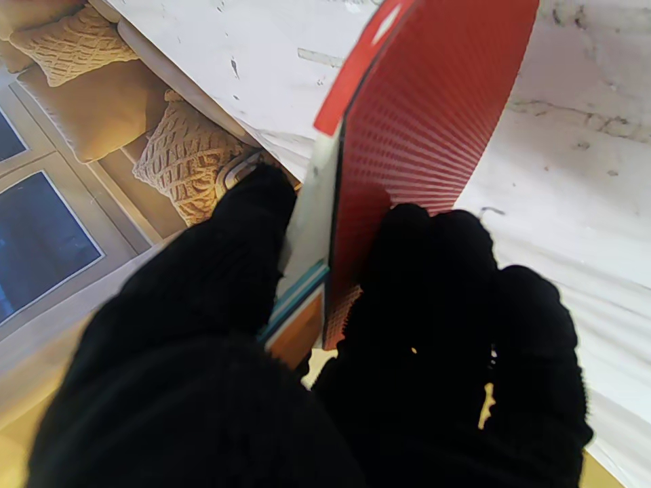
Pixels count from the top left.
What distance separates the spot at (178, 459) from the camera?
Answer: 0.047 meters
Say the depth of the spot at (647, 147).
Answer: 0.165 meters
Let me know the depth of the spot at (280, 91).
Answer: 0.376 meters
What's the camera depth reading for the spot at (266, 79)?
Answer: 0.384 meters
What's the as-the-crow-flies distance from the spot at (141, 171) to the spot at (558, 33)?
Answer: 0.589 meters
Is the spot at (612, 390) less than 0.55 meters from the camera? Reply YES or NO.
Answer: YES
